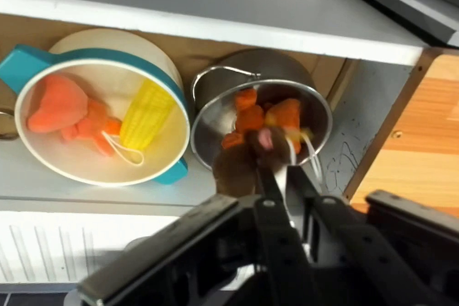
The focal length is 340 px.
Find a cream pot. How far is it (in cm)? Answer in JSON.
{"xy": [115, 40], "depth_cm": 24.2}
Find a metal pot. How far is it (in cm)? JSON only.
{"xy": [282, 67], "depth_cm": 27.4}
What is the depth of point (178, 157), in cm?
28.1
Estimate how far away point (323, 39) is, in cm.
21.4
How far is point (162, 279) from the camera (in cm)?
9.1
